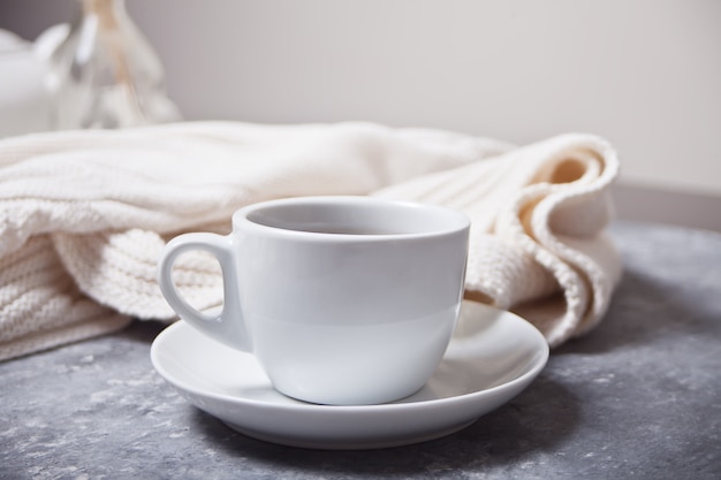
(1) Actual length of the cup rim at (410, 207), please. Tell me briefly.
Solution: Somewhere around 9.1 centimeters.
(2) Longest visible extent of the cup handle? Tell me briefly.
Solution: That's around 4.8 centimeters.
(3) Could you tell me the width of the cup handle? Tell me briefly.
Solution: I'd estimate 2.8 centimeters.
